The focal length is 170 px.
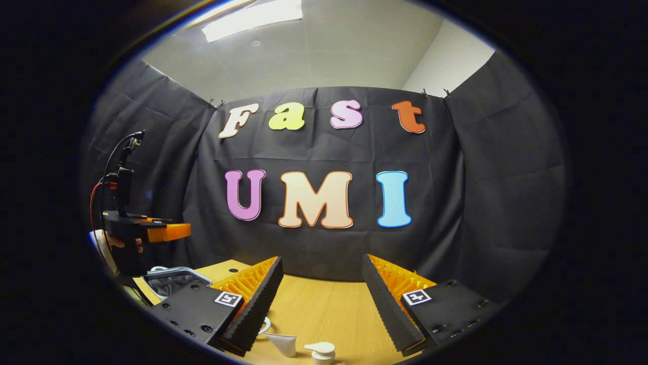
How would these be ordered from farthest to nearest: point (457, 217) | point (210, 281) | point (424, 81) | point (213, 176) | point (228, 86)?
1. point (228, 86)
2. point (424, 81)
3. point (213, 176)
4. point (457, 217)
5. point (210, 281)

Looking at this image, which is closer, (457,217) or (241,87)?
(457,217)

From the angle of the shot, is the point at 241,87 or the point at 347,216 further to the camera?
the point at 241,87

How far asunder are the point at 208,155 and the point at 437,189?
1495 mm

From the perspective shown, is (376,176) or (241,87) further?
(241,87)

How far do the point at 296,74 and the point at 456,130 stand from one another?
2416 mm

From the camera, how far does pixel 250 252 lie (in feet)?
2.585

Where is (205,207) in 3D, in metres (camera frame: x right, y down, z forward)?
(-0.781, 0.150, 0.852)

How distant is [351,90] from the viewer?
0.966 meters

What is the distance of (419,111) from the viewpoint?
32.68 inches

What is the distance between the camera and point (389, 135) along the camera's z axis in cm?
84.4

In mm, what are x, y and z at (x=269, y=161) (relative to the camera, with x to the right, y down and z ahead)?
(-308, -165, 875)

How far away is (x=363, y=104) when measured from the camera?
919 mm

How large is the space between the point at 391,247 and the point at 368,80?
2.665 meters

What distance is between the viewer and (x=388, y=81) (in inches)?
76.37

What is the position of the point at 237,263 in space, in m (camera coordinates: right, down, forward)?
(-0.536, 0.535, 0.794)

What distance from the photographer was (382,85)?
206.6 cm

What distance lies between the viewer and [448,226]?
688 mm

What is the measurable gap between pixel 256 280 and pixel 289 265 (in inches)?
30.69

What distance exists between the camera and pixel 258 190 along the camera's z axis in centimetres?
82.9

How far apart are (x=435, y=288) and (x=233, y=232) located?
0.989 metres

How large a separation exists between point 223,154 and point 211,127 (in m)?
0.410

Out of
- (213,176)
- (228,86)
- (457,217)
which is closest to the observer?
(457,217)
